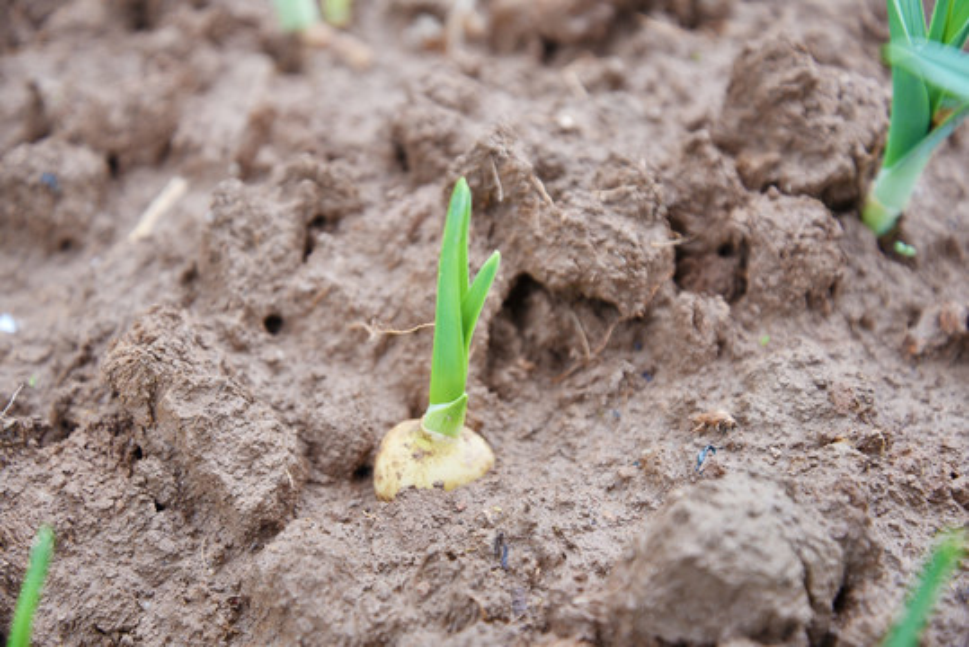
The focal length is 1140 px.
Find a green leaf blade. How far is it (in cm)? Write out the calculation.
Pixel: (455, 317)
Endpoints: (444, 434), (466, 182)
Apparent size = sqrt((466 - 444)^2 + (434 - 182)^2) = 253 px
Actual size ≈ 5.4 cm
Distance = focal length * actual size / apparent size = 1140 * 5.4 / 253 = 24.3 cm
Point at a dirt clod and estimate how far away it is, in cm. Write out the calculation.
Pixel: (205, 426)
Endpoints: (132, 329), (281, 525)
Apparent size = sqrt((281 - 132)^2 + (525 - 329)^2) = 246 px
Actual size ≈ 5.5 cm
Distance = focal length * actual size / apparent size = 1140 * 5.5 / 246 = 25.5 cm
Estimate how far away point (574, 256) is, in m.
0.270
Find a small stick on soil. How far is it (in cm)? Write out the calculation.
Pixel: (385, 331)
Endpoints: (351, 329), (432, 326)
Apparent size = sqrt((432 - 351)^2 + (329 - 326)^2) = 81 px
Actual size ≈ 2.0 cm
Distance = focal length * actual size / apparent size = 1140 * 2.0 / 81 = 28.1 cm
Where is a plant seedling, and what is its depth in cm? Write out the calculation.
Pixel: (450, 354)
Endpoints: (425, 487), (464, 182)
Apparent size = sqrt((464 - 425)^2 + (487 - 182)^2) = 307 px
Actual size ≈ 6.9 cm
Distance = focal length * actual size / apparent size = 1140 * 6.9 / 307 = 25.6 cm
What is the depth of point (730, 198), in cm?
28.5
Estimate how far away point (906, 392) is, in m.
0.269
